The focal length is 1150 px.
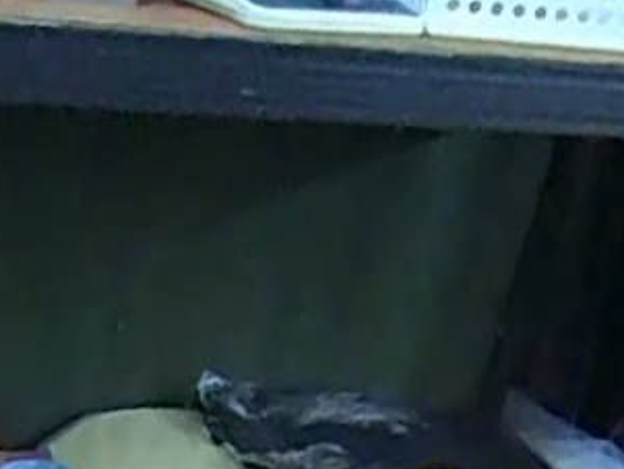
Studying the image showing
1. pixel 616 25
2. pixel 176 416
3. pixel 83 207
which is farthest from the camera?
pixel 176 416

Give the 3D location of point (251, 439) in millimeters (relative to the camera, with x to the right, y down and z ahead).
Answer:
(-56, 187, 1053)

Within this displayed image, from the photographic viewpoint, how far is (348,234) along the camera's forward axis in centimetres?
112.7

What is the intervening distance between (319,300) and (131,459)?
290 millimetres

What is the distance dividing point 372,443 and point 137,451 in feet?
0.782

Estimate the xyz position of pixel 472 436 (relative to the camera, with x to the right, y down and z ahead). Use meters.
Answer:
(0.159, 0.202, 1.165)

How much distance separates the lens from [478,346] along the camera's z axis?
1.254 m

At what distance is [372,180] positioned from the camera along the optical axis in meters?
1.086

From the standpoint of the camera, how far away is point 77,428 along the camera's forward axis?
1.027 m

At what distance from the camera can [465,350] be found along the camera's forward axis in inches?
49.24

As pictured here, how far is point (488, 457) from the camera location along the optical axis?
113.0cm

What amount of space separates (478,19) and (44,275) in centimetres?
50.1

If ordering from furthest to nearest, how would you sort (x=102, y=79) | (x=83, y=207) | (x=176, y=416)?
1. (x=176, y=416)
2. (x=83, y=207)
3. (x=102, y=79)

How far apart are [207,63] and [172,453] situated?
428mm

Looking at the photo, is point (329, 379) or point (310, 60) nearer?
point (310, 60)

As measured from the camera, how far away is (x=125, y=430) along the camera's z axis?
3.303 ft

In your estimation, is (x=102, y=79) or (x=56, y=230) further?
(x=56, y=230)

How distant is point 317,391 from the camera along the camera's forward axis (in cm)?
116.1

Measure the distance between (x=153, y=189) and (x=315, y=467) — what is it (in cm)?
25.5

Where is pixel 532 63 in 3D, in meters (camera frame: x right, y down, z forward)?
(0.143, -0.112, 0.760)

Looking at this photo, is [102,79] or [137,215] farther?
[137,215]

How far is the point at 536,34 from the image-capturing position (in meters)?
0.768

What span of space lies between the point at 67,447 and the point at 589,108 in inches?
20.81
